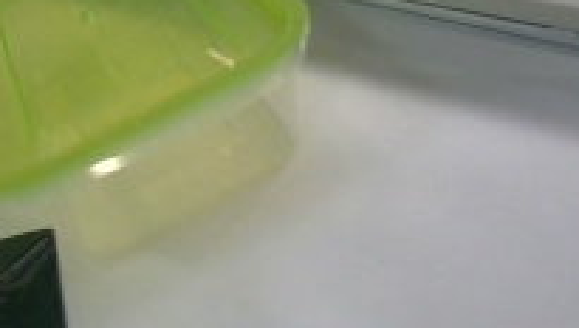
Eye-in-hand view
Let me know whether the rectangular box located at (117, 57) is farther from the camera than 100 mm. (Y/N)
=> Y.
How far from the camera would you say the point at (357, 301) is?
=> 167 mm.
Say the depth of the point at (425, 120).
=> 208 mm.
